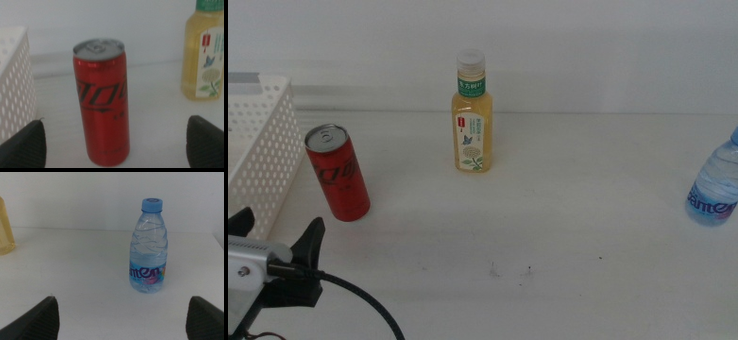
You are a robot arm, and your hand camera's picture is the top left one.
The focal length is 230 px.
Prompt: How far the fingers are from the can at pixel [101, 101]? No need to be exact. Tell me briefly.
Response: Estimated at 0.11 metres.

